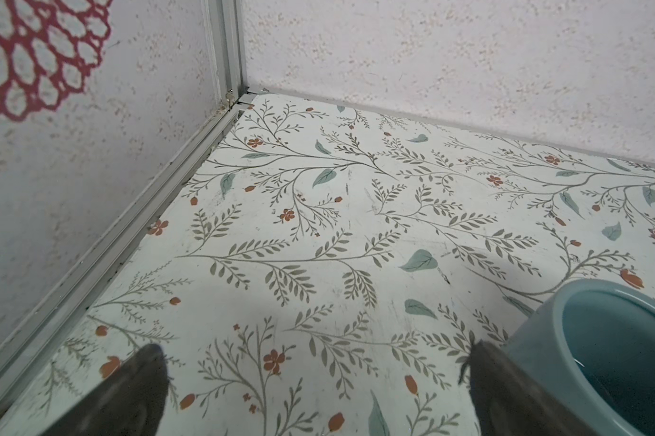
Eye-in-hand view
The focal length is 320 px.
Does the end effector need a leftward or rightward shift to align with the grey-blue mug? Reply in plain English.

From what I can see, right.

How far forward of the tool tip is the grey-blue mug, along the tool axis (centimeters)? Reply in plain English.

5.8 cm.

